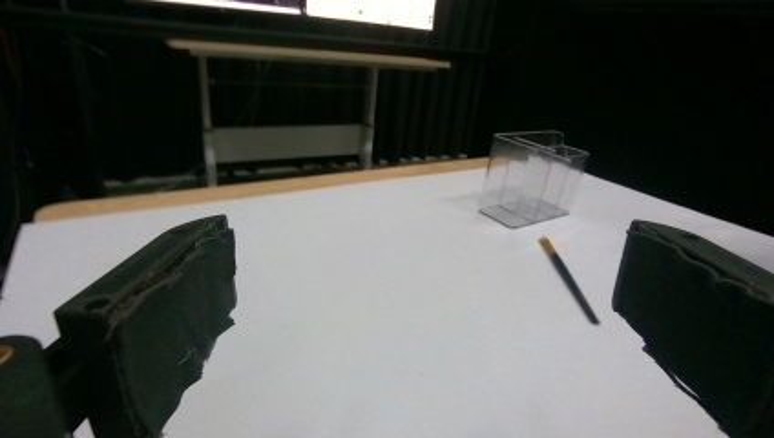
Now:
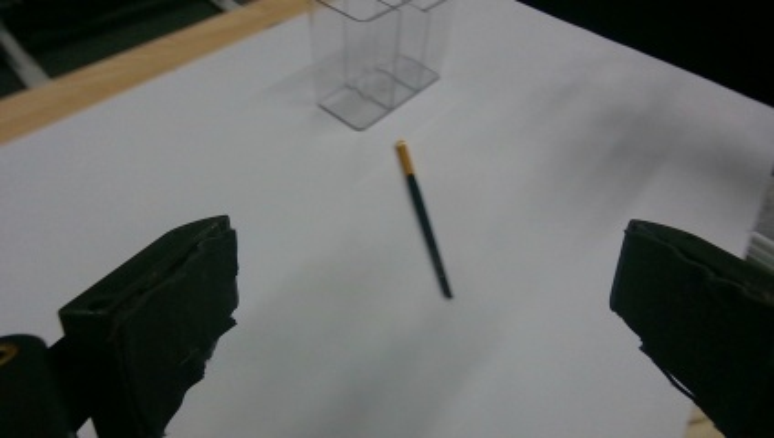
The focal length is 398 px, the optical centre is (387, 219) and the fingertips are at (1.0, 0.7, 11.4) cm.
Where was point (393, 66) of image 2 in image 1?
[536, 203]
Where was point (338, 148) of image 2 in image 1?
[494, 235]
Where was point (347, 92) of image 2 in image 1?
[501, 209]
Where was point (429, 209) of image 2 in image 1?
[572, 273]
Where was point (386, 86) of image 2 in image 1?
[530, 211]
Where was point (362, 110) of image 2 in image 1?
[512, 218]
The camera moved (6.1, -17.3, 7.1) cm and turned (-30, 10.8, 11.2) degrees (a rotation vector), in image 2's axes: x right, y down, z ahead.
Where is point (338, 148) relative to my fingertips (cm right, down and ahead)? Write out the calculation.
In image 1: (494, 235)
Lens distortion: small
Without the rotation = (494, 235) rotated by (30, -10.8, -11.2) degrees = (403, -3)
Shift in y = -3 - 148 = -151 px
Pixels from centre = -3 - 219 = -222 px
Depth = (focal length * move down - pixels from centre * move ahead) / shift = (398 * (-17.3) - (-222) * 7.1) / (-151) = (-6885.4 - (-1576.2)) / (-151) = -5309.2 / (-151) = 35.2 cm
Right of the camera = (x - centre x) * depth / focal length = (338 - 387) * 35.2 / 398 = -4.3 cm
Down from the camera = (y - centre y) * depth / focal length = (148 - 219) * 35.2 / 398 = -6.3 cm
Offset = (right, down, depth) - fingertips = (-4.3, -6.3, 35.2) - (1.0, 0.7, 11.4) = (-5.3, -7.0, 23.8) cm
Between the fingers? no
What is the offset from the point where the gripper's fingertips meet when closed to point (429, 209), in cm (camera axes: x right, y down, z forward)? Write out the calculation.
In image 1: (572, 273)
Lens distortion: small
Without the rotation = (572, 273) rotated by (30, -10.8, -11.2) degrees = (484, 28)
Shift in y = 28 - 209 = -181 px
Pixels from centre = 28 - 219 = -191 px
Depth = (focal length * move down - pixels from centre * move ahead) / shift = (398 * (-17.3) - (-191) * 7.1) / (-181) = (-6885.4 - (-1356.1)) / (-181) = -5529.3 / (-181) = 30.5 cm
Right of the camera = (x - centre x) * depth / focal length = (429 - 387) * 30.5 / 398 = 3.2 cm
Down from the camera = (y - centre y) * depth / focal length = (209 - 219) * 30.5 / 398 = -0.8 cm
Offset = (right, down, depth) - fingertips = (3.2, -0.8, 30.5) - (1.0, 0.7, 11.4) = (2.2, -1.5, 19.1) cm
Between the fingers? no
